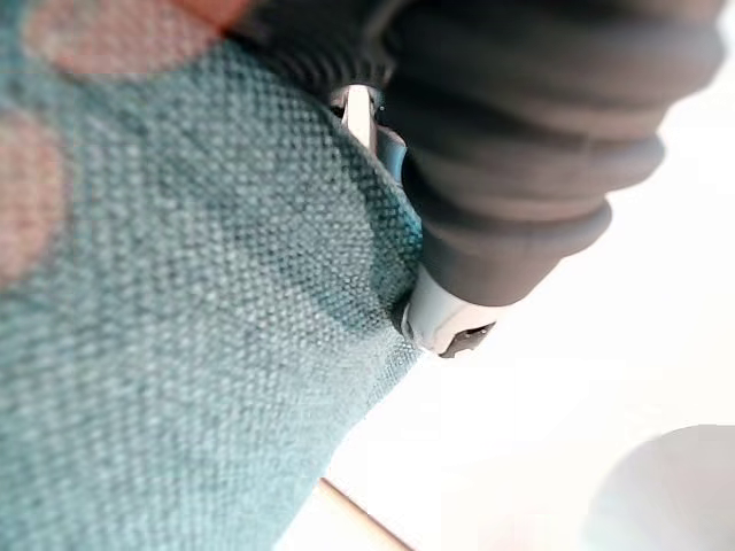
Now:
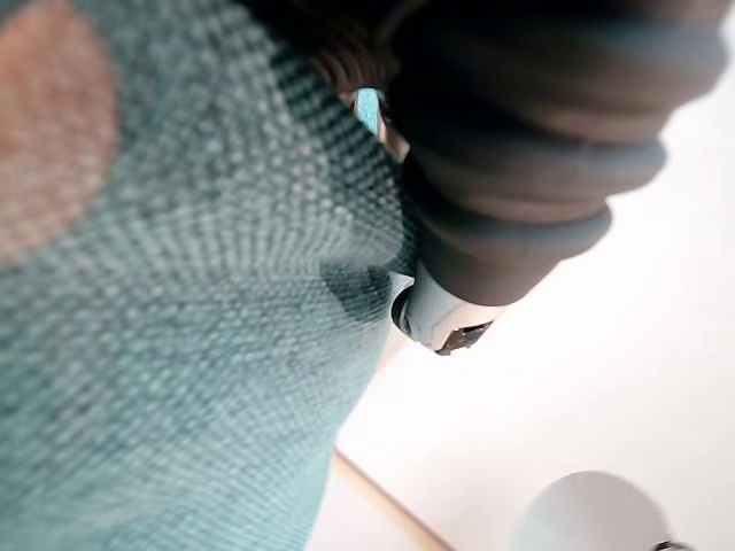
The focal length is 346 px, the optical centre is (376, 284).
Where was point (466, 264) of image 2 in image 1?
on the gripper
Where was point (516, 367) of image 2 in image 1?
[558, 370]
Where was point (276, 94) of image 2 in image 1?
out of view
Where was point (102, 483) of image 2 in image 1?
out of view
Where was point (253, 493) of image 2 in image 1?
out of view
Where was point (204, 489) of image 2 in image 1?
out of view
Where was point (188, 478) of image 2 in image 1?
out of view
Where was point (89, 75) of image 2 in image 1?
out of view
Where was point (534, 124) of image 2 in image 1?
on the gripper
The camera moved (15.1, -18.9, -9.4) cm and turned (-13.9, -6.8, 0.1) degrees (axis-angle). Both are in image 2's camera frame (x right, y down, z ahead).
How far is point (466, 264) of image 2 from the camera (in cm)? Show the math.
Match in image 1: it moves with the camera, so can't triangulate
Depth ~ 7.4 cm
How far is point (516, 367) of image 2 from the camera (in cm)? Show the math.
Match in image 1: (558, 370)
Lens distortion: small
Corrected for the turn = (558, 370) rotated by (13.9, 6.8, -0.1) degrees = (608, 287)
Disparity in x = 608 - 516 = 92 px
Pixels from centre = 608 - 376 = 232 px
Depth = (focal length * move right - pixels from centre * move ahead) / disparity = (346 * 15.1 - 232 * (-9.4)) / 92 = (5224.6 - (-2180.8)) / 92 = 7405.4 / 92 = 80.5 cm
